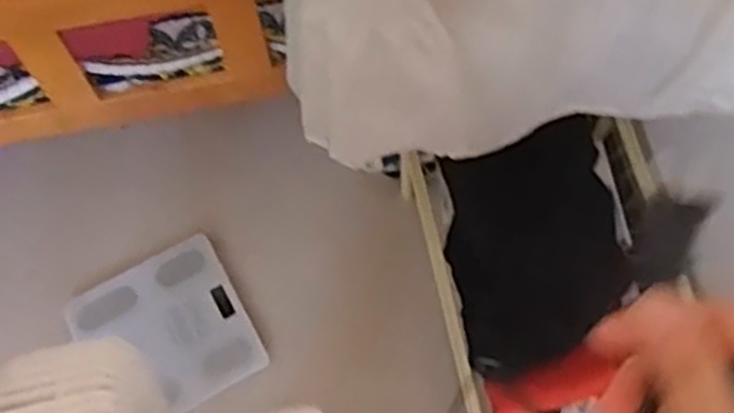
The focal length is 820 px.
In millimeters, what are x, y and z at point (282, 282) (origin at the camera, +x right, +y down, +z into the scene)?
(-142, 129, 1425)

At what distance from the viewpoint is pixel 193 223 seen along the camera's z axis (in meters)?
1.41

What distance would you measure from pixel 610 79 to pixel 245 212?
2.408 feet

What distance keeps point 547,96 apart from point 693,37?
15.7cm

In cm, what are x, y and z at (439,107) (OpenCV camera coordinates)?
(7.2, -9.7, 79.9)

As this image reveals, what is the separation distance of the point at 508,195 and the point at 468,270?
0.421 feet

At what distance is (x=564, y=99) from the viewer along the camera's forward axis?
0.89 m

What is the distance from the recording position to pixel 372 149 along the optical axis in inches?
33.65

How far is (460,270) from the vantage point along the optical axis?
1219 millimetres

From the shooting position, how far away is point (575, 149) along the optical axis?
1232mm

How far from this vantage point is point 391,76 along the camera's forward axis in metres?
0.73

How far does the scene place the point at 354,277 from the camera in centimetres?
141.6

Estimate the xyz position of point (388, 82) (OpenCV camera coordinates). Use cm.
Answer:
(2.1, -11.3, 74.4)

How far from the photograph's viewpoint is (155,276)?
1.36 meters

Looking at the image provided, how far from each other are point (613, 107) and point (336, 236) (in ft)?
2.05

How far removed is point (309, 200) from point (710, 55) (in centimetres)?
76.5

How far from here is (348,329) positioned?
1414 millimetres
